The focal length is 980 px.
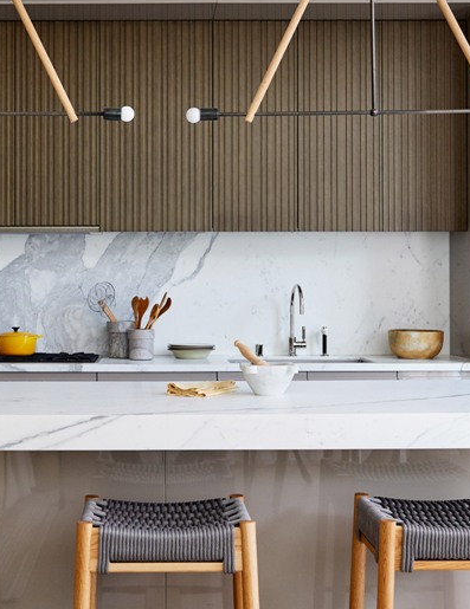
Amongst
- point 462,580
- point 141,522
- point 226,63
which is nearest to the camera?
point 141,522

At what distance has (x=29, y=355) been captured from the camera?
14.9 feet

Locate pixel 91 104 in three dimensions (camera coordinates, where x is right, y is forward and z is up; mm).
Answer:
(-671, 4517, 939)

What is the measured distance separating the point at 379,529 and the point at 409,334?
2.33 metres

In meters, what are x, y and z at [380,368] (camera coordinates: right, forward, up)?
(0.64, 4.38, -0.28)

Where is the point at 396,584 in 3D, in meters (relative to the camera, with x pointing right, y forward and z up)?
(0.45, 2.85, -0.79)

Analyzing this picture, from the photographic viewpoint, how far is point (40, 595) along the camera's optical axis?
2.74 meters

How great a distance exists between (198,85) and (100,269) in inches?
41.0

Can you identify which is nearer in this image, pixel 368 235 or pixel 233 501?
pixel 233 501

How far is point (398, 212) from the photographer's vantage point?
183 inches

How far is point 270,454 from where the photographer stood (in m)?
2.77

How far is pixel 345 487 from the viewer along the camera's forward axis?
110 inches

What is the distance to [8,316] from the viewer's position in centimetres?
486

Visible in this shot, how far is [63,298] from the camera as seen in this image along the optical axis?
191 inches

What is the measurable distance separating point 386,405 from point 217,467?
503 mm

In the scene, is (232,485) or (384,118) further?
(384,118)

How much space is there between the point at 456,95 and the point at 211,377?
1.77 m

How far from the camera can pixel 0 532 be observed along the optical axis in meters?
2.72

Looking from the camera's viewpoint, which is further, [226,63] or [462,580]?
[226,63]

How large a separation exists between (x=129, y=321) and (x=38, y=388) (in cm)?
190

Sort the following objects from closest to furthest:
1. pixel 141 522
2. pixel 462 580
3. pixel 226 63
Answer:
pixel 141 522 < pixel 462 580 < pixel 226 63

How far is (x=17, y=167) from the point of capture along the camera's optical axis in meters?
4.52

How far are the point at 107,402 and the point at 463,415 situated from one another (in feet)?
3.01
